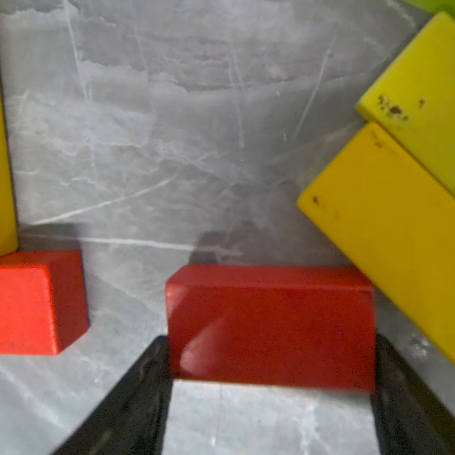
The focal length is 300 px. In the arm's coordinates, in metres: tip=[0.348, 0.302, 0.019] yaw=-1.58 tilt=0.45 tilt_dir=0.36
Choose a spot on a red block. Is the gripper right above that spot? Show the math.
Red block: at (261, 326)
Going straight down, the gripper lands at: (258, 354)
Gap right in the picture ≈ 0.003 m
Gap up in the picture ≈ 0.015 m
Picture right, in the arm's axes = (cos(yaw), sin(yaw)) = (cos(-1.58), sin(-1.58)) = (-0.009, -1.000)
Picture up, in the arm's axes = (-sin(yaw), cos(yaw)) = (1.000, -0.009)
Move = gap right × picture right + gap up × picture up = 0.003 × (-0.009, -1.000) + 0.015 × (1.000, -0.009) = (0.015, -0.003) m
New position = tip + move = (0.348, 0.302) + (0.015, -0.003) = (0.363, 0.299) m
Distance to move = √(0.015² + (-0.003)²) = 0.015 m
Lined up (within 0.02 m)? 0.015 < 0.02, so yes
